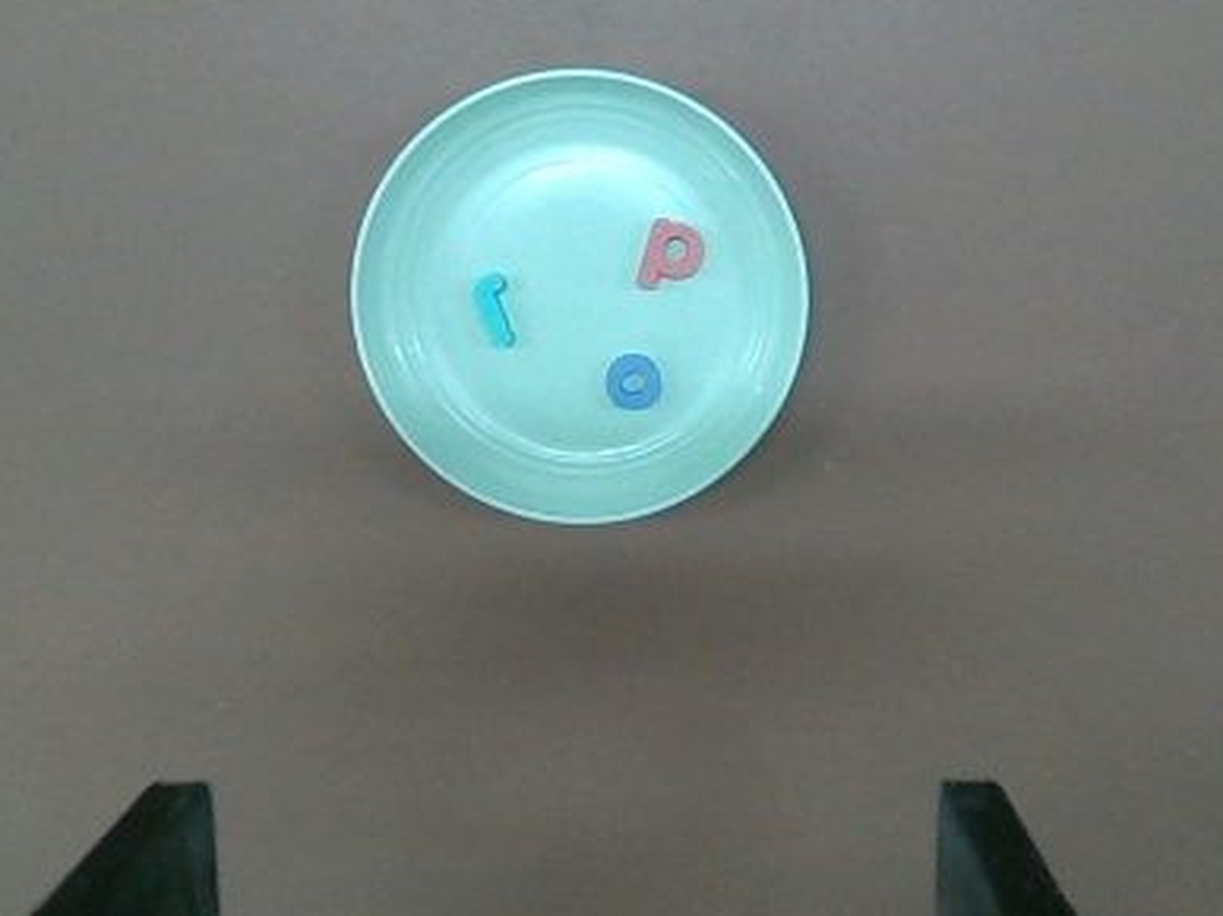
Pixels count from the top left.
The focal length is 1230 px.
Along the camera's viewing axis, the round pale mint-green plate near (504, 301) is 55 centimetres out.
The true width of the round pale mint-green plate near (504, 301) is 20 centimetres.
